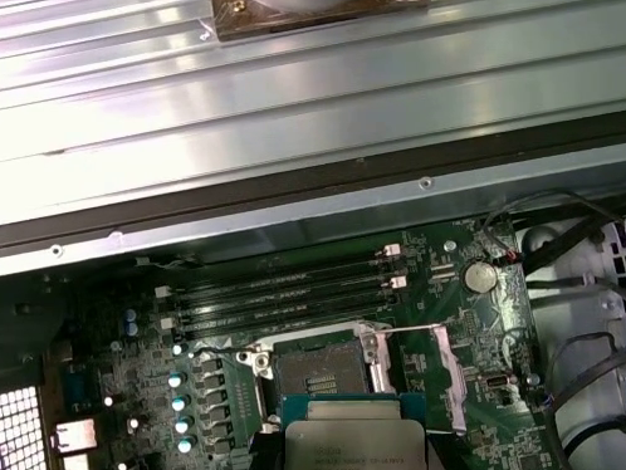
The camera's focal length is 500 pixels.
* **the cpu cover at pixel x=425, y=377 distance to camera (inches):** 12.4
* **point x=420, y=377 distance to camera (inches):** 12.4
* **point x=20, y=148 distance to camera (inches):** 14.7
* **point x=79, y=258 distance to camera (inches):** 7.3
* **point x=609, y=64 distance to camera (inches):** 14.0
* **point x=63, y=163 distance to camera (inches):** 14.6
